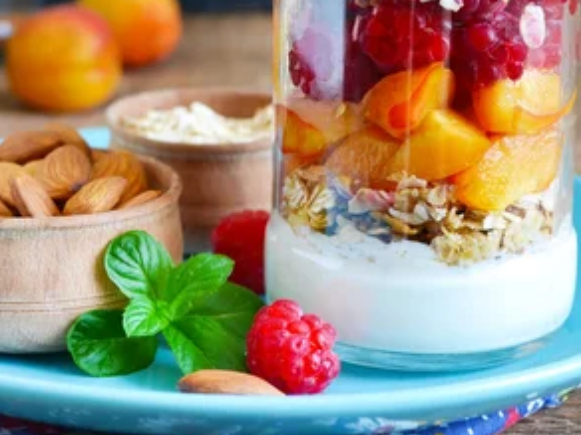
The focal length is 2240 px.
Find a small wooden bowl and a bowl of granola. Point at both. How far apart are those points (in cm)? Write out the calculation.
Small wooden bowl: at (8, 265), depth: about 51.6 cm
Bowl of granola: at (203, 147), depth: about 60.7 cm
Gap across the image: about 5.0 cm
Depth gap = 60.7 - 51.6 = 9.1 cm
Distance = sqrt(gap across the image^2 + depth gap^2) = sqrt(5.0^2 + 9.1^2) = 10.4 cm
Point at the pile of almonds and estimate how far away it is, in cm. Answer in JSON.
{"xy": [28, 177], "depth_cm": 53.7}
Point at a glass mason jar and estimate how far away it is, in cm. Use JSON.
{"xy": [428, 58], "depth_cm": 51.0}
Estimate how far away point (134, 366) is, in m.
0.522
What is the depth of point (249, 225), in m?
0.578
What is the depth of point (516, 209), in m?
0.523
